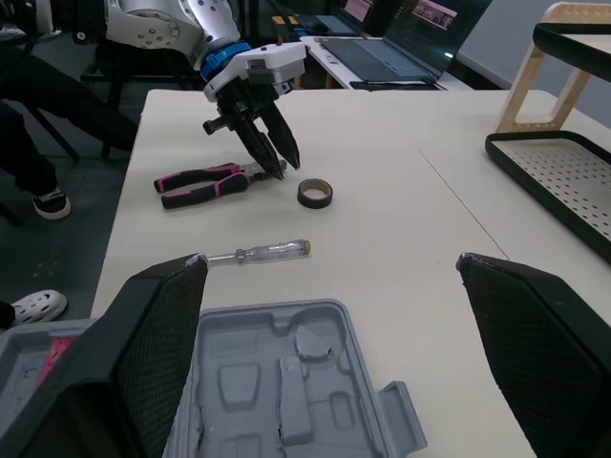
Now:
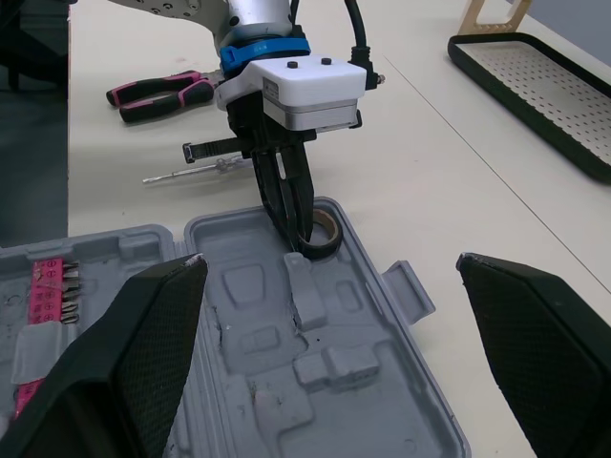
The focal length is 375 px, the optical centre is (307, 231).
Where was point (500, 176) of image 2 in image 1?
hidden
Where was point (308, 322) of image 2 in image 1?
[292, 437]
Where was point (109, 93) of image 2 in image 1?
[156, 182]
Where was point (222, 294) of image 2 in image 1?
[215, 392]
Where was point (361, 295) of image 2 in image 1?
[354, 410]
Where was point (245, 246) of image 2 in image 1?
[247, 343]
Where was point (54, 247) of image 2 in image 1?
[75, 327]
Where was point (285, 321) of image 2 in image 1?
[271, 430]
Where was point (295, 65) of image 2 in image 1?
moved
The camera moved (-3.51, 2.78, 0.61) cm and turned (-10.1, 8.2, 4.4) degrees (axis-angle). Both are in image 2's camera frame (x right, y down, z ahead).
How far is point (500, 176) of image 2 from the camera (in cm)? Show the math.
In image 1: hidden, so can't triangulate
Depth by eye ≈ 38.7 cm
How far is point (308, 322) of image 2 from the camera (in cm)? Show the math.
In image 1: (292, 437)
Lens distortion: small
With the camera's turn undone = (292, 437) rotated by (10.1, -8.2, -4.4) degrees = (253, 362)
Disparity in x = 253 - 308 = -55 px
Pixels from centre = 253 - 307 = -54 px
Depth = (focal length × move right - pixels from centre × move ahead) / disparity = (375 × (-3.51) - (-54) × 0.61) / (-55) = (-1316.25 - (-32.94)) / (-55) = -1283.31 / (-55) = 23.3 cm
